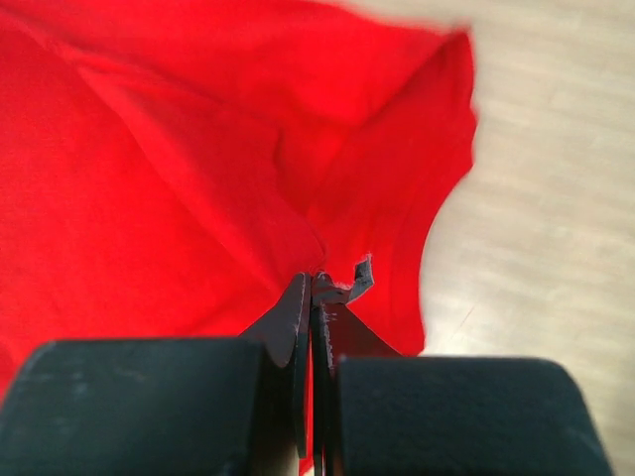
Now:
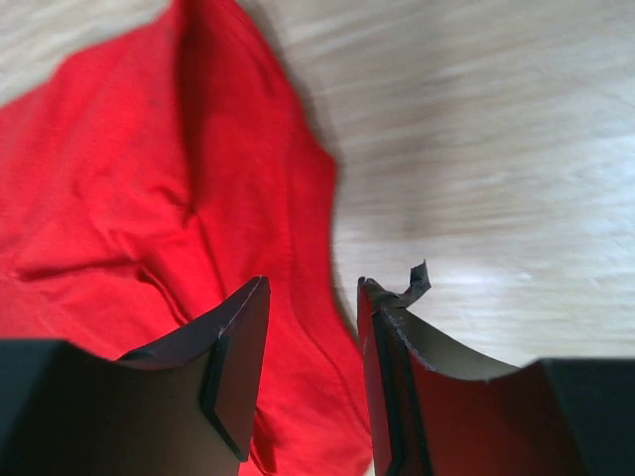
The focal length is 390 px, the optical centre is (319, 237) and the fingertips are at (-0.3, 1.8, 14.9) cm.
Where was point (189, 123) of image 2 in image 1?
[394, 99]
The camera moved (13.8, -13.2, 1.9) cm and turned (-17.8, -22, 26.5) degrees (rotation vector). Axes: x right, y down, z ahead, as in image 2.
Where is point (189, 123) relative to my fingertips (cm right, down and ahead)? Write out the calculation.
Match in image 1: (394, 99)
Lens distortion: small
With the camera's turn undone = (394, 99) rotated by (17.8, 22, -26.5) degrees = (465, -161)
Parallax in y = -161 - 123 = -284 px
Pixels from centre = -161 - 237 = -398 px
Depth = (focal length × move down - pixels from centre × move ahead) / parallax = (390 × (-13.2) - (-398) × 1.9) / (-284) = (-5148 - (-756.2)) / (-284) = -4391.8 / (-284) = 15.5 cm
Right of the camera = (x - centre x) × depth / focal length = (189 - 319) × 15.5 / 390 = -5.2 cm
Down from the camera = (y - centre y) × depth / focal length = (123 - 237) × 15.5 / 390 = -4.5 cm
Offset = (right, down, depth) - fingertips = (-5.2, -4.5, 15.5) - (-0.3, 1.8, 14.9) = (-4.9, -6.3, 0.6) cm
Between the fingers? no
